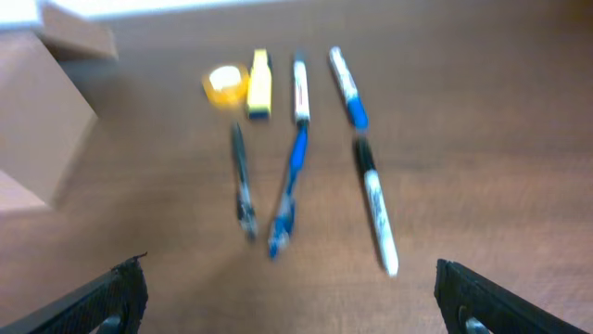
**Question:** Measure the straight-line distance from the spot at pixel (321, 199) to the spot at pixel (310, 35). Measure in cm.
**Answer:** 29

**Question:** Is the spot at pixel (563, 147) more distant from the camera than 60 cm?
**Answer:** Nope

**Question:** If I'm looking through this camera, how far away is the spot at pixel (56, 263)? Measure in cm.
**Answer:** 25

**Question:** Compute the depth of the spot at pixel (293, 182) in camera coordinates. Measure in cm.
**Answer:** 27

